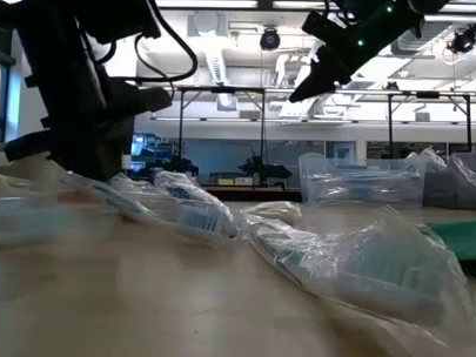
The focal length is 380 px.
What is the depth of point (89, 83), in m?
0.371
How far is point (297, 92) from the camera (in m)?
0.611
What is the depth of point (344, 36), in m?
0.572
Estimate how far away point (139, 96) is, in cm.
33.0
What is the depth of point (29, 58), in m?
0.363
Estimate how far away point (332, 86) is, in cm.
57.1
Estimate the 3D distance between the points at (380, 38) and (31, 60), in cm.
44.7
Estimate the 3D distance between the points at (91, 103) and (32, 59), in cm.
6.7
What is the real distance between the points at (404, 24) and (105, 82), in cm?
41.7
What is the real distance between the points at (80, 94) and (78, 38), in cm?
5.7
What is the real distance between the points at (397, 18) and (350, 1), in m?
0.079
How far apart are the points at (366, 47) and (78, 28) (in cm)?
38.7
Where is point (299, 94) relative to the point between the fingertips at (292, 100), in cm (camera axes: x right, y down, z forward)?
1.0, -0.8, -1.3
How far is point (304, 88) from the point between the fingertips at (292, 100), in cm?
3.2
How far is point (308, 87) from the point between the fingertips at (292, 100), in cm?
3.7
